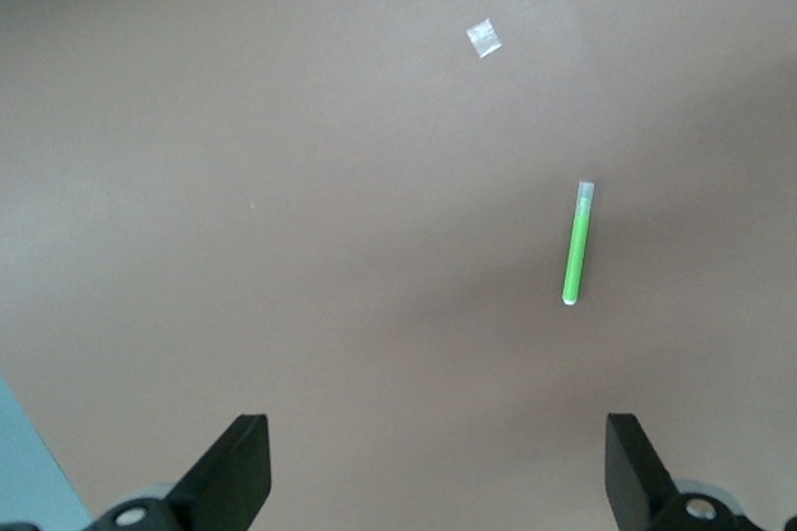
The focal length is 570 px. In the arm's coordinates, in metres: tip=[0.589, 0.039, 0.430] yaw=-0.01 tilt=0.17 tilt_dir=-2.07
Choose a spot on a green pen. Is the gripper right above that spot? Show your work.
Green pen: at (585, 189)
Where the gripper would land: (498, 171)
Offset right in the image ≈ 0.090 m
Offset up in the image ≈ -0.018 m
Image right, in the arm's axes = (cos(yaw), sin(yaw)) = (cos(-0.01), sin(-0.01)) = (1.000, -0.010)
Image up, in the arm's axes = (-sin(yaw), cos(yaw)) = (0.010, 1.000)
Move = offset right * image right + offset up * image up = 0.090 * (1.000, -0.010) + (-0.018) * (0.010, 1.000) = (0.090, -0.019) m
Goal = tip + move = (0.589, 0.039) + (0.090, -0.019) = (0.679, 0.020) m
Distance to move = sqrt(0.090^2 + (-0.019)^2) = 0.092 m
Lined up (within 0.02 m)? 0.092 >= 0.02, so no
